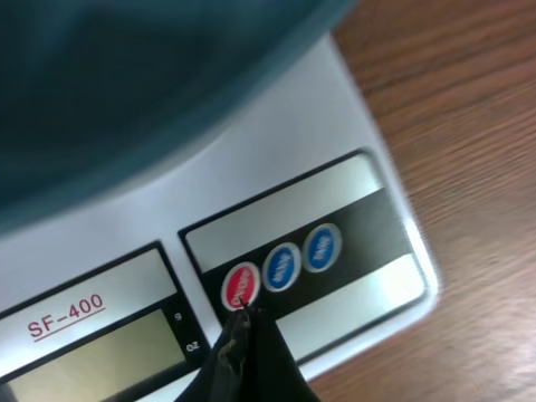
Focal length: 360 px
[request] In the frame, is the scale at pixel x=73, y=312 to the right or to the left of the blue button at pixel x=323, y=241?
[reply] left
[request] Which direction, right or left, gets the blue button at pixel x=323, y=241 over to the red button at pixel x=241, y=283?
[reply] left
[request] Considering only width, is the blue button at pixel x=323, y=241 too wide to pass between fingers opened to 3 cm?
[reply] no
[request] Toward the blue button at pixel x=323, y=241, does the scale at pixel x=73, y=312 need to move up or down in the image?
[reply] up
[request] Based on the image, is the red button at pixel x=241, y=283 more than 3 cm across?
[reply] no
